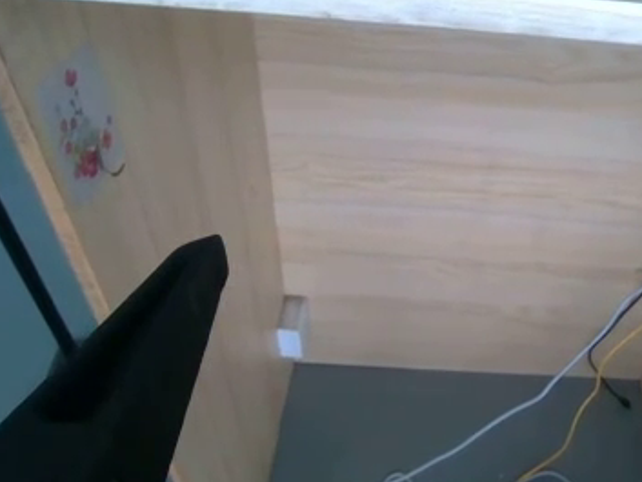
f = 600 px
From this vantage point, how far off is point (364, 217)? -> 101.6 cm
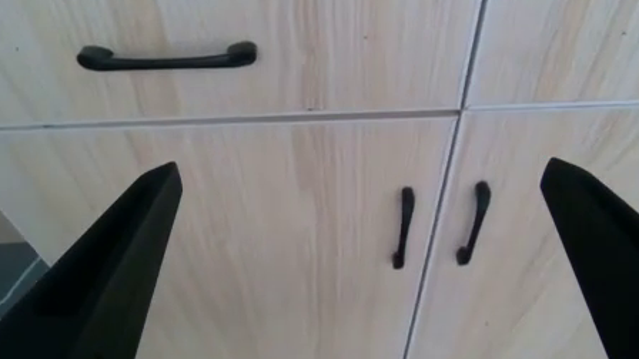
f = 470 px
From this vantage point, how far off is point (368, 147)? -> 39.9 cm
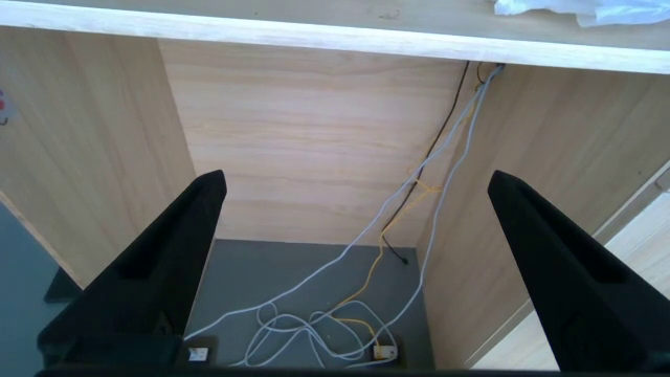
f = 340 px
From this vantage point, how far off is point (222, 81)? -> 86.0 cm
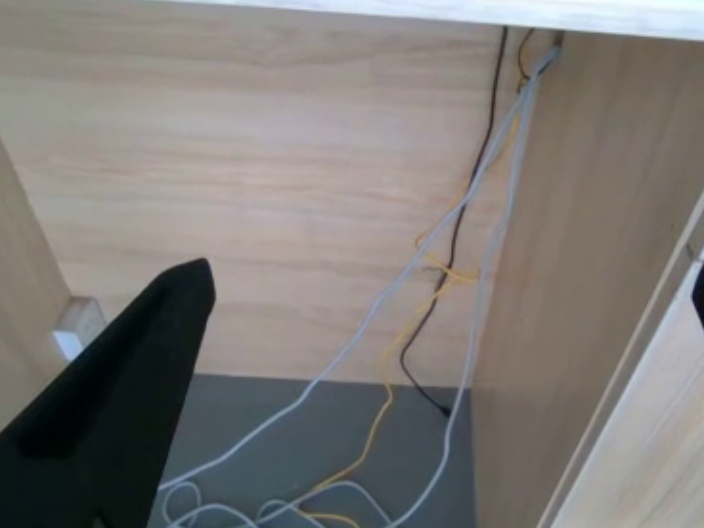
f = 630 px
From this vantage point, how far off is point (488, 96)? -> 87.4 cm
